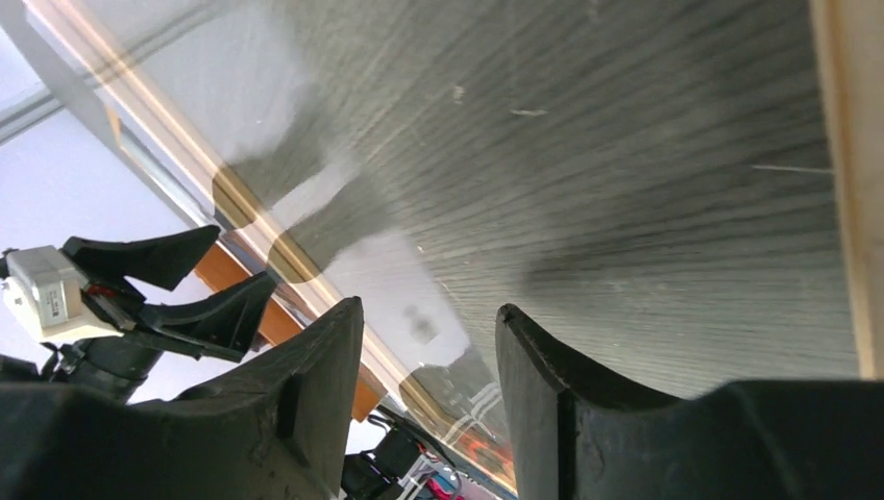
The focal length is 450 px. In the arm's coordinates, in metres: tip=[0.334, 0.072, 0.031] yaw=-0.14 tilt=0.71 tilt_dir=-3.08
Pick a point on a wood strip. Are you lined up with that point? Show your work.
Wood strip: pixel (849, 33)
Where the gripper would land if lowered straight down: (471, 263)
Error right in the picture: about 0.049 m
Error up in the picture: about 0.106 m
Picture right, in the arm's axes = (cos(yaw), sin(yaw)) = (cos(-0.14), sin(-0.14)) = (0.990, -0.140)
Picture up, in the arm's axes = (-sin(yaw), cos(yaw)) = (0.140, 0.990)
Move = error right * picture right + error up * picture up = 0.049 * (0.990, -0.140) + 0.106 * (0.140, 0.990) = (0.063, 0.098) m
New position = tip + move = (0.334, 0.072) + (0.063, 0.098) = (0.397, 0.170) m
Length of the move = sqrt(0.063^2 + 0.098^2) = 0.117 m
Lined up (within 0.02 m)? 0.117 >= 0.02, so no
